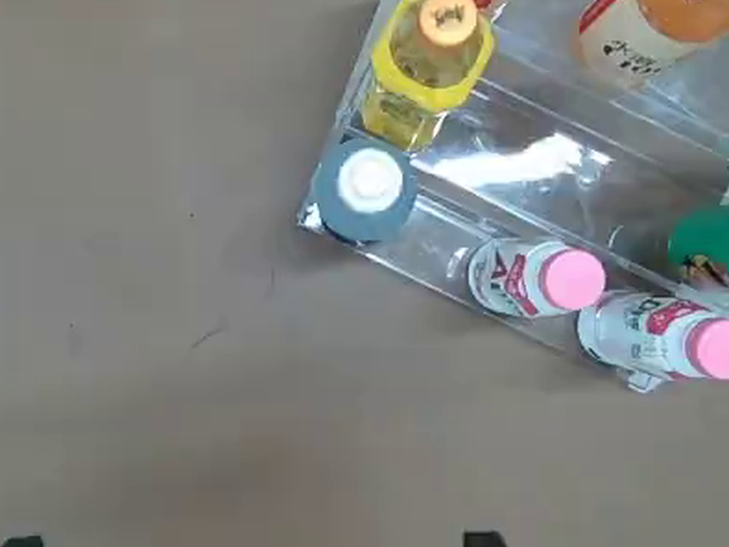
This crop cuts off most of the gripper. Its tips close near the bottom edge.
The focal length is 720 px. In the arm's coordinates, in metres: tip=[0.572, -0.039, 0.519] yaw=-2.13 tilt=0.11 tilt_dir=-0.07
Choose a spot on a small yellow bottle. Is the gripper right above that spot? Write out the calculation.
Small yellow bottle: pixel (436, 45)
Going straight down, the gripper lands at: (323, 336)
Gap right in the picture ≈ 0.065 m
Gap up in the picture ≈ 0.170 m
Picture right, in the arm's axes = (cos(yaw), sin(yaw)) = (cos(-2.13), sin(-2.13)) = (-0.531, -0.848)
Picture up, in the arm's axes = (-sin(yaw), cos(yaw)) = (0.848, -0.531)
Move = gap right × picture right + gap up × picture up = 0.065 × (-0.531, -0.848) + 0.170 × (0.848, -0.531) = (0.110, -0.145) m
New position = tip + move = (0.572, -0.039) + (0.110, -0.145) = (0.682, -0.184) m
Distance to move = √(0.110² + (-0.145)²) = 0.182 m
Lined up (within 0.02 m)? 0.182 ≥ 0.02, so no
